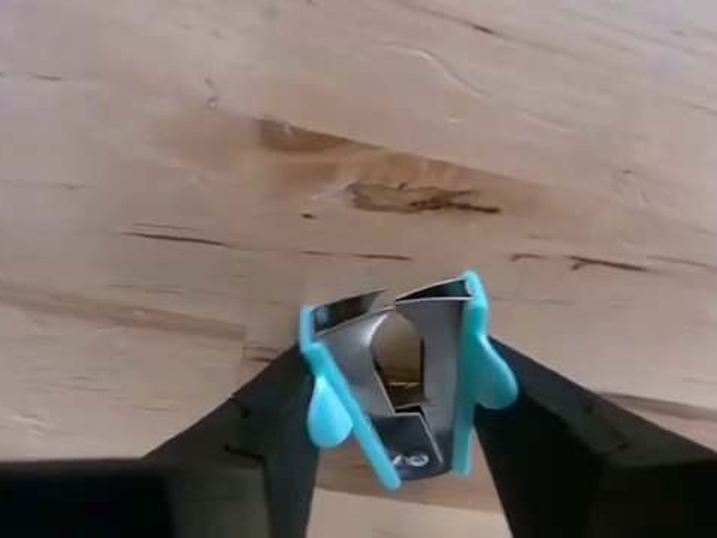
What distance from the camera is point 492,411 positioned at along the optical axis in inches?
3.50

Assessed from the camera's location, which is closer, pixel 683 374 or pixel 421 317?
pixel 421 317

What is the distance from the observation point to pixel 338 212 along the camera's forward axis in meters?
0.101

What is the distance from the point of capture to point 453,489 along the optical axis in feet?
0.418

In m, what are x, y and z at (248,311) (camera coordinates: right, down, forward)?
(-0.024, 0.009, 0.106)

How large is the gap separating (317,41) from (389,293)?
0.175 ft

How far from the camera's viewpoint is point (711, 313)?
11.9 cm

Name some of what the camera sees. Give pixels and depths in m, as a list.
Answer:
- table (96, 180): 0.093 m
- teal staple remover (393, 375): 0.105 m

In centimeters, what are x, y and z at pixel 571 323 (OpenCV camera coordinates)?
(5.1, 1.3, 11.6)

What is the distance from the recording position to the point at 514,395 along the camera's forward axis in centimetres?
7.9

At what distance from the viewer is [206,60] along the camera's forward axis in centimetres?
8.8

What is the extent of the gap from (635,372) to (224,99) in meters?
0.117

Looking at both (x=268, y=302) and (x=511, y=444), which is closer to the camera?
(x=511, y=444)

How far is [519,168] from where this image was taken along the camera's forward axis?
101 mm

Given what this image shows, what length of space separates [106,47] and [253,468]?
7.7cm

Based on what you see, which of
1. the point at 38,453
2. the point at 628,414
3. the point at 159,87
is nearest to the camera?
the point at 628,414

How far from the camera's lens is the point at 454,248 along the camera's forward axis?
10.6cm
